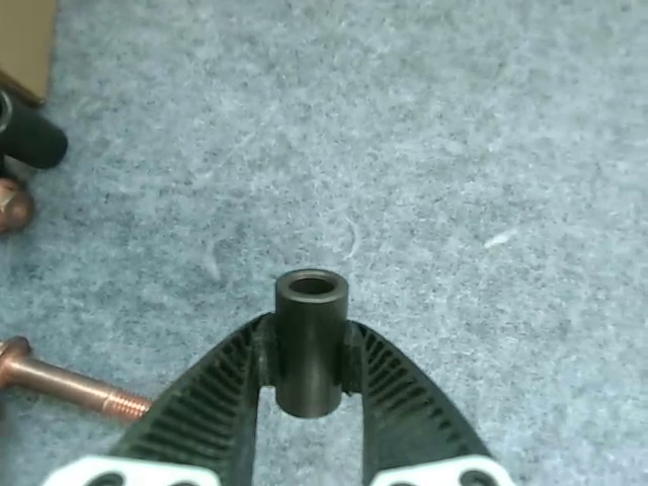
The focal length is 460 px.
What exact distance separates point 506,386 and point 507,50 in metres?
0.13

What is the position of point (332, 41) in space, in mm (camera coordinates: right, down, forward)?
(-1, -80, 180)

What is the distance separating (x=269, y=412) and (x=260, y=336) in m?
0.06

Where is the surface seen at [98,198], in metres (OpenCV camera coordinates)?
(-0.089, -0.017, 0.171)

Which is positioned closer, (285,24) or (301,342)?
(301,342)

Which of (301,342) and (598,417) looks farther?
(598,417)

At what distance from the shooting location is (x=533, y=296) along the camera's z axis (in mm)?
171

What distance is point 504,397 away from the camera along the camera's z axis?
16.7 cm

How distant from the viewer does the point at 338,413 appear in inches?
6.45

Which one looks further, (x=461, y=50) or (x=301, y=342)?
(x=461, y=50)

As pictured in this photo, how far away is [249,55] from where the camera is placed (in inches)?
7.03

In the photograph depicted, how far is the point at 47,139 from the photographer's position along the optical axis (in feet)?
0.53

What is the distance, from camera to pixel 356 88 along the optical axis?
178 mm

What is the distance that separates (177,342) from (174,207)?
50 mm

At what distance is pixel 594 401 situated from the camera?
6.58 inches

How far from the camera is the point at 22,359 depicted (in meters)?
0.15

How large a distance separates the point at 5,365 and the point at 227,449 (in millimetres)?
115

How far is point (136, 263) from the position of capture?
0.552 feet

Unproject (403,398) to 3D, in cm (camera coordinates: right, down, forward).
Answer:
(1.4, 3.2, 9.4)

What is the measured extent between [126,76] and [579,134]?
177 mm

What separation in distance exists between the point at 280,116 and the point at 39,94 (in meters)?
0.09
